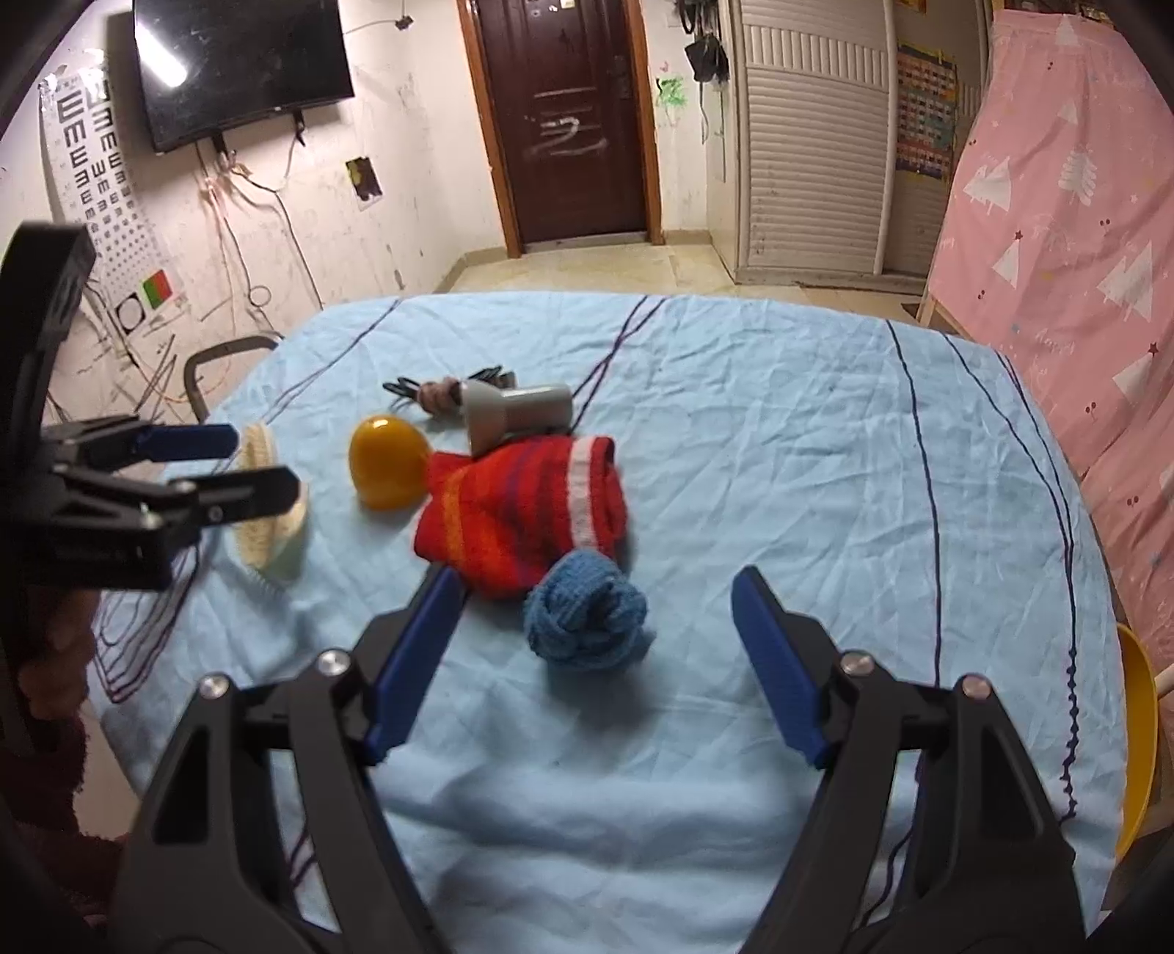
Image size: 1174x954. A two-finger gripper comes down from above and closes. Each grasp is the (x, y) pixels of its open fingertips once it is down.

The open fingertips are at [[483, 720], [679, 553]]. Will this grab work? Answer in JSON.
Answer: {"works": true}

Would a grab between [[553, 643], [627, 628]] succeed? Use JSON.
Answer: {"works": false, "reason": "too_narrow"}

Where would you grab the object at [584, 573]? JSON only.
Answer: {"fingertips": [[499, 658], [680, 609]]}

